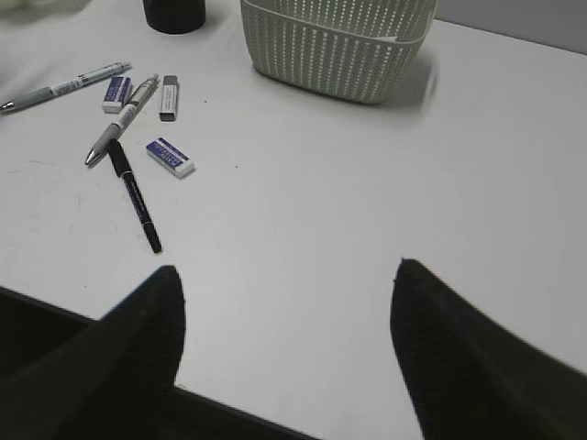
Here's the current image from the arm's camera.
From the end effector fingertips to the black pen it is 308 mm.
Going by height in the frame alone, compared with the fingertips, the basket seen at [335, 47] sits higher.
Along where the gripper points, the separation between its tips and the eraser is 311 mm.
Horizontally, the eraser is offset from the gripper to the left.
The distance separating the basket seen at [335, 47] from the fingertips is 383 mm.
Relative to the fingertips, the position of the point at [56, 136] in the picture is higher.
